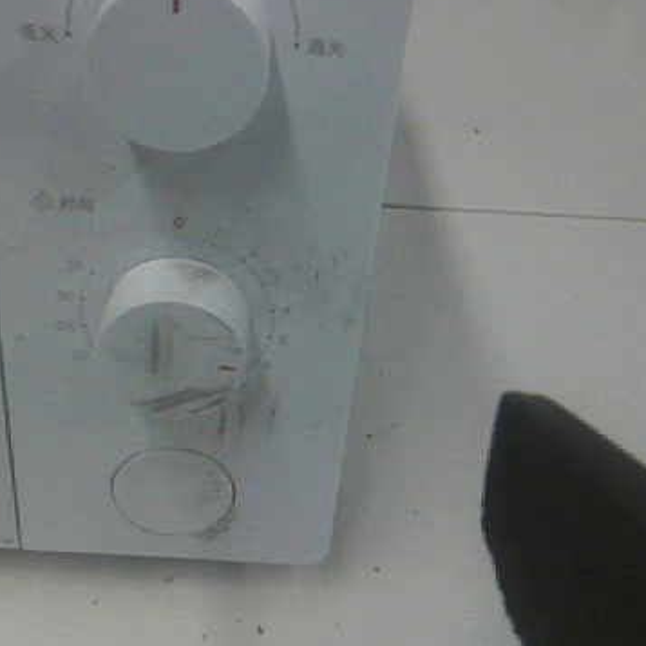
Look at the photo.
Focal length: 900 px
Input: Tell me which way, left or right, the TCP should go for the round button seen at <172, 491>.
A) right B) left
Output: B
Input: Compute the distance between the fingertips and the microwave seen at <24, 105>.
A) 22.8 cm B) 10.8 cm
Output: B
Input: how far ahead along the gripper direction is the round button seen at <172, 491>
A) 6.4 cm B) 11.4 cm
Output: B
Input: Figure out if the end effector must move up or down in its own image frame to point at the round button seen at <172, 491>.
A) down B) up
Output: A
